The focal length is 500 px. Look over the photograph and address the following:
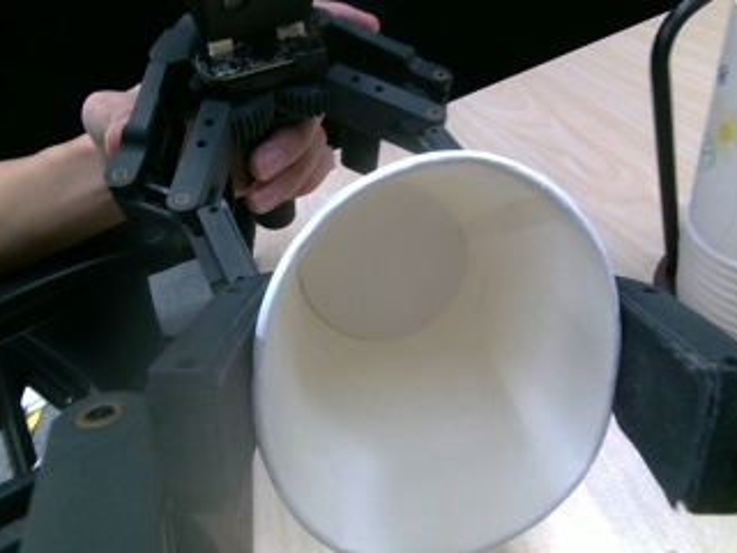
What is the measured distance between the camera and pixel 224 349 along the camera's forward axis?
7.2 cm

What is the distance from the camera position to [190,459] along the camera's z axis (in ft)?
0.22

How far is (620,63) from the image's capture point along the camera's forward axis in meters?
0.41

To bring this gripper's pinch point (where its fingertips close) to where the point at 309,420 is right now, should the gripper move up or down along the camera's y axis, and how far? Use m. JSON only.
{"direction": "down", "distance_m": 0.022}

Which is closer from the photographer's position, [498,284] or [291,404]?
[291,404]

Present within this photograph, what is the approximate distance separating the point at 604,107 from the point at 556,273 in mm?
338

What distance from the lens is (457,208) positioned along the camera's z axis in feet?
0.40

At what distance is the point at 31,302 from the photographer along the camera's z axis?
14.53 inches

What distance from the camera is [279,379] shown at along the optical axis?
0.294 ft

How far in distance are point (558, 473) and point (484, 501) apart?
0.01 metres

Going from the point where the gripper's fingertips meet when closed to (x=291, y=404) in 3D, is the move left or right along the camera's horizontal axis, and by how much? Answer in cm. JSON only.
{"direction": "left", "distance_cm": 2.9}

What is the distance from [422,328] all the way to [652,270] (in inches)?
6.08

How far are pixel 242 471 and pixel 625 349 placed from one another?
6.6 cm

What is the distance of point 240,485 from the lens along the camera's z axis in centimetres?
7.2

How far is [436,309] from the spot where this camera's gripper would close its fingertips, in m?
0.04

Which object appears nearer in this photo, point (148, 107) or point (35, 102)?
point (148, 107)

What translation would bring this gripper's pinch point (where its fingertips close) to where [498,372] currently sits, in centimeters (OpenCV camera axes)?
(1.7, 1.6, 0.6)

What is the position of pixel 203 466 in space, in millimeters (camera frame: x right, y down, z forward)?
(-22, 25, 68)

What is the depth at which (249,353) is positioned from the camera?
0.260 feet

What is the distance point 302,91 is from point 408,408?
0.13 metres

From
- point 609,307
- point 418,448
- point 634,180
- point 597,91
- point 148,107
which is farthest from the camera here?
point 597,91

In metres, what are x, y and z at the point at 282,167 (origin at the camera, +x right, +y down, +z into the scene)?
(-0.037, -0.047, 0.217)

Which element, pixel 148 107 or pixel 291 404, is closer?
pixel 291 404

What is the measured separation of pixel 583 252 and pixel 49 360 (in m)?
1.57

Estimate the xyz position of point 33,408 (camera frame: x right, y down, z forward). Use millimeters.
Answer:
(-956, 379, 1472)

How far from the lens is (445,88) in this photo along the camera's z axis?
0.20 m

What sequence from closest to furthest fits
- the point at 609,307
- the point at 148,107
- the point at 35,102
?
1. the point at 609,307
2. the point at 148,107
3. the point at 35,102
